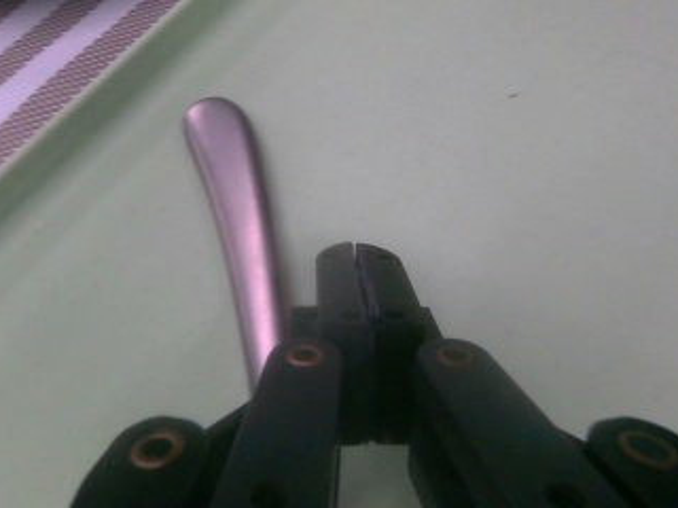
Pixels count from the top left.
Which has the larger distance to the camera, the metal cutlery handle seen at (236, 212) or the point at (276, 373)?
a: the metal cutlery handle seen at (236, 212)
b: the point at (276, 373)
a
is the point at (28, 32) nearer to camera compared to the point at (348, 271)
a: Yes
b: No
b
Tell me: the point at (628, 39) or the point at (104, 327), which is nearer the camera?
a: the point at (104, 327)
b: the point at (628, 39)
a
